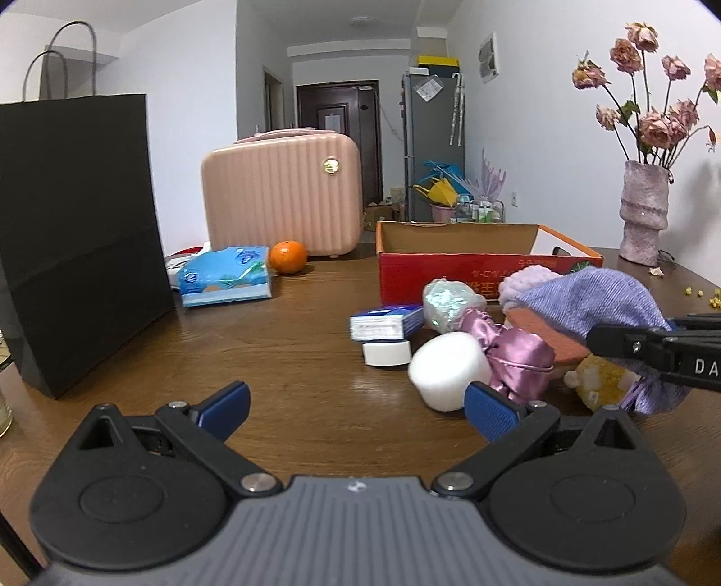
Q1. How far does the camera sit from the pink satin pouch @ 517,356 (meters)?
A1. 0.233

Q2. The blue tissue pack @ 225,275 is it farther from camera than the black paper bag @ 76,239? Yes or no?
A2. yes

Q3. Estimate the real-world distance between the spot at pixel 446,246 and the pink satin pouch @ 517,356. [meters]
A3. 0.413

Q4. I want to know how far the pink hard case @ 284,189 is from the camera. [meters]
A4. 0.575

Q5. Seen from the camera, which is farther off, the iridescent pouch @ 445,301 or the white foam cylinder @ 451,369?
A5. iridescent pouch

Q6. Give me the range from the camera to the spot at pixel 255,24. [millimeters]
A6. 2405

